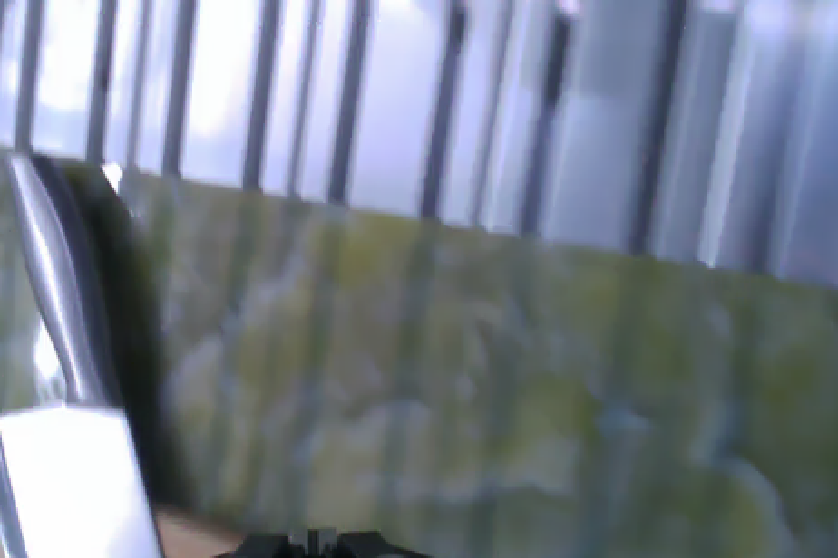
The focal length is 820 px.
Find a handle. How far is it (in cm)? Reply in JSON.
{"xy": [55, 234], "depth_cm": 35.9}
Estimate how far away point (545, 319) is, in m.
0.32
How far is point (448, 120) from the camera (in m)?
0.33
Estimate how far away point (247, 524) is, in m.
0.36
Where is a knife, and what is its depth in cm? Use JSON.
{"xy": [71, 504], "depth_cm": 37.1}
